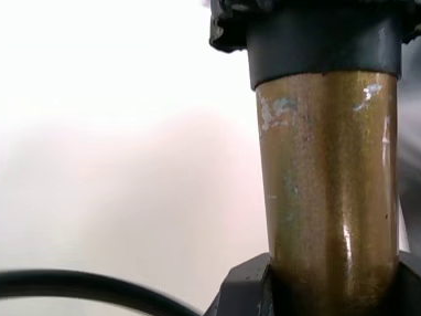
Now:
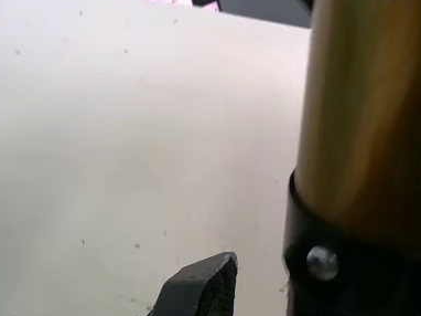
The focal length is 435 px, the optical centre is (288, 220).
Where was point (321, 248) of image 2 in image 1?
moved
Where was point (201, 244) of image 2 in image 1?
out of view
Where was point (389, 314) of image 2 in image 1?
on the gripper
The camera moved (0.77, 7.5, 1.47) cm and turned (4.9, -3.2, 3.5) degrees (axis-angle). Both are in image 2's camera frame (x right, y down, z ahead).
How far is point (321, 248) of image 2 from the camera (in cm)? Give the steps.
In image 1: it moved, so can't triangulate
Depth by eye ≈ 6.5 cm
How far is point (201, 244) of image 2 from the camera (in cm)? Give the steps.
In image 1: out of view, so can't triangulate
Depth by eye ≈ 20.3 cm
